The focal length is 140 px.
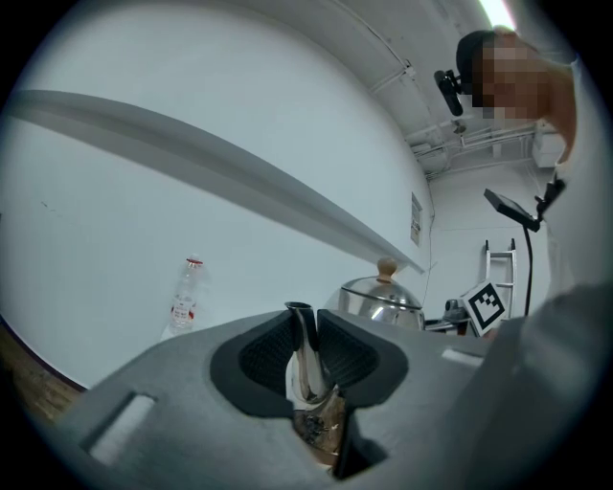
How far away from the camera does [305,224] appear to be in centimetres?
79.5

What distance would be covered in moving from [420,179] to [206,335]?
2.471 metres

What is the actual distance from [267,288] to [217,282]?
0.235 m

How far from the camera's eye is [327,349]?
96 mm

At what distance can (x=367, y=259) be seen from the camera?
3.601 ft

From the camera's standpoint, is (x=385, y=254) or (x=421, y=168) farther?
(x=421, y=168)

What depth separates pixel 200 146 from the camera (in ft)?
1.399

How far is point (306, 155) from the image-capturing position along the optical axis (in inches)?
24.39

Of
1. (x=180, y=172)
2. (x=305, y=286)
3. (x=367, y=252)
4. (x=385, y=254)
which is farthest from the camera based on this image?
(x=385, y=254)

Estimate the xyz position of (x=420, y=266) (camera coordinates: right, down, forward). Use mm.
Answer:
(1350, 264, 1425)

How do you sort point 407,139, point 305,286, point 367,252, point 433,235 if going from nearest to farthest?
point 305,286 → point 367,252 → point 407,139 → point 433,235

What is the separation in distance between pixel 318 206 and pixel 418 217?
59.39 inches

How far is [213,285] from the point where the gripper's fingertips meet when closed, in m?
0.617

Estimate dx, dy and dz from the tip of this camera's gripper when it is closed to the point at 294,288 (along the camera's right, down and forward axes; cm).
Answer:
(-6.9, 18.9, 65.3)

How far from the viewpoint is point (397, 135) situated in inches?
51.65

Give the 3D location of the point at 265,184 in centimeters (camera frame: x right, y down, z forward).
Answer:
(-18.6, -28.0, 63.4)

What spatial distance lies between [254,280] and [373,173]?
40.29 inches

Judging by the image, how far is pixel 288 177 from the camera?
0.577 m

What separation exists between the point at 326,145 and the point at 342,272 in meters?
0.781

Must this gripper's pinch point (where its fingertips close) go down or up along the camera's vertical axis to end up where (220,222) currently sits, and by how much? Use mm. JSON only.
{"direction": "up", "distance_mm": 147}

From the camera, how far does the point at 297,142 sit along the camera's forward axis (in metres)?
0.592

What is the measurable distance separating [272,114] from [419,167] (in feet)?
7.112

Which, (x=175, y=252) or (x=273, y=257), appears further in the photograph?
(x=273, y=257)

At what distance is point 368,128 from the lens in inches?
37.13

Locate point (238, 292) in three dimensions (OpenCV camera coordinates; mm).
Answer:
(-310, 222, 610)

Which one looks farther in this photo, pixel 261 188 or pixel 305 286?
pixel 305 286

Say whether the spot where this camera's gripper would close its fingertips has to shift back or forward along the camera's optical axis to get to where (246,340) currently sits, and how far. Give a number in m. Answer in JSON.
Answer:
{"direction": "back", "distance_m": 0.043}
